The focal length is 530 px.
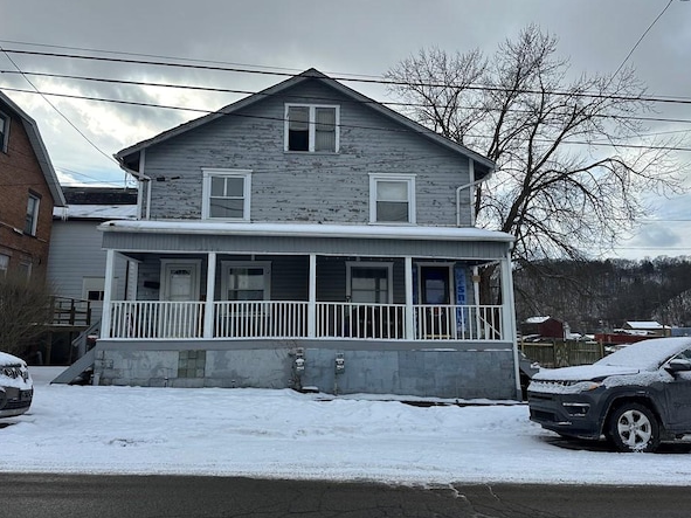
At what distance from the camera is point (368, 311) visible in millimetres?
15891

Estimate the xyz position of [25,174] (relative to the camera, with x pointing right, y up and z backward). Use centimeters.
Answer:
(-1361, 358, -2230)

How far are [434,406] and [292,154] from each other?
8.76 metres

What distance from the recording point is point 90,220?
82.1 feet

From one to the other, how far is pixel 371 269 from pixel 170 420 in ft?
27.8

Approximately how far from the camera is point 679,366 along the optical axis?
7681mm

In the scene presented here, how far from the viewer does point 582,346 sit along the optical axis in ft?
83.0

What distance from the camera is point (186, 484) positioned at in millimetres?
5576

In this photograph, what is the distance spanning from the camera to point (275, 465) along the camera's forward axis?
646 centimetres

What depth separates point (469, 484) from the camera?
5807 mm

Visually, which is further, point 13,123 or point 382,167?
point 13,123

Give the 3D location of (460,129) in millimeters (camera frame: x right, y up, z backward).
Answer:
(5665, 6422, -26400)

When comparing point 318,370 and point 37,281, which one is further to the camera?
point 37,281

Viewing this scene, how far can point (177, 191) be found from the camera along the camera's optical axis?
15728 millimetres

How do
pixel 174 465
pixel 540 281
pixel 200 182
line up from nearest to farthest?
1. pixel 174 465
2. pixel 200 182
3. pixel 540 281

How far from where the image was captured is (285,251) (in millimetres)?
13408

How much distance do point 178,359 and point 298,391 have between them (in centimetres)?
301

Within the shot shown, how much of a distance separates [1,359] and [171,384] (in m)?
4.88

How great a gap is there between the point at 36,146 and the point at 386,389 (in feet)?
62.9

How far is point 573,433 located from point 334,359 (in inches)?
252

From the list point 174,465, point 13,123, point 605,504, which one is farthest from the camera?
point 13,123

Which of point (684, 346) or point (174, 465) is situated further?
point (684, 346)

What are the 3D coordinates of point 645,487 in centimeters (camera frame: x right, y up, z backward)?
(328, -249, -588)
